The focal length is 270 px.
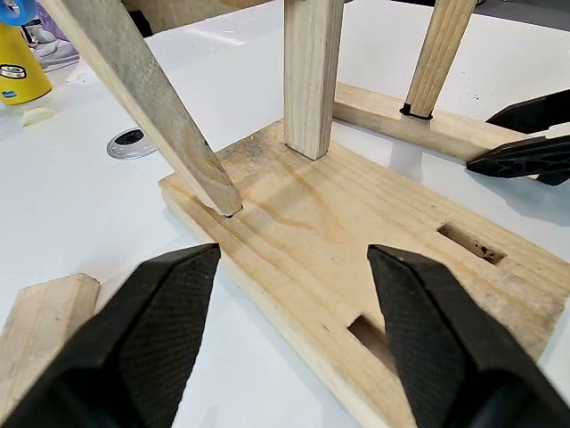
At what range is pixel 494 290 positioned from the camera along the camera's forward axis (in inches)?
5.71

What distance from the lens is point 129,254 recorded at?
0.645 feet

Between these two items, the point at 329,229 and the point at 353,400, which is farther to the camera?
the point at 329,229

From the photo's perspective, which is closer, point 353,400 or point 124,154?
point 353,400

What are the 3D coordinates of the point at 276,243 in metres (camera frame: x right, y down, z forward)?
(-0.009, 0.007, 0.168)

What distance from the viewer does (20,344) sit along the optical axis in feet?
0.474

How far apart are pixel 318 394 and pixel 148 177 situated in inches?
9.03

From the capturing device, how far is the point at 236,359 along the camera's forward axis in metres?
0.149

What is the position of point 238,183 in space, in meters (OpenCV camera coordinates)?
(-0.040, -0.038, 0.207)

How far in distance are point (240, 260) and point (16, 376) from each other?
0.128 m

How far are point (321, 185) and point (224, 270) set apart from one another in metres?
0.094

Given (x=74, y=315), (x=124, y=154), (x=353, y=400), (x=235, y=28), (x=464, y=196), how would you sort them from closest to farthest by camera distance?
(x=353, y=400)
(x=74, y=315)
(x=464, y=196)
(x=124, y=154)
(x=235, y=28)

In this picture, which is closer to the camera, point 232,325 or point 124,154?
point 232,325

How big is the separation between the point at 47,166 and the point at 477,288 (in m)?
0.385

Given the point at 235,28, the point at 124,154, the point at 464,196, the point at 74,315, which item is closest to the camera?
the point at 74,315

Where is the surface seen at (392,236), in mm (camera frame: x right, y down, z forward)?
(64, 2, 170)

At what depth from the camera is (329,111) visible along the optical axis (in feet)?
0.674

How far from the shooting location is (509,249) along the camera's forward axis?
161 mm

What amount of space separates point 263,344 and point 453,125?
246 millimetres

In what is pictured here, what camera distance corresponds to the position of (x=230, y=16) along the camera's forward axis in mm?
591

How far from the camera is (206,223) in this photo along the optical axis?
0.182m

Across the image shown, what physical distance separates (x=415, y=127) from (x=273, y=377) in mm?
239

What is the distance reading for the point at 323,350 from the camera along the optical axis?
12.7cm
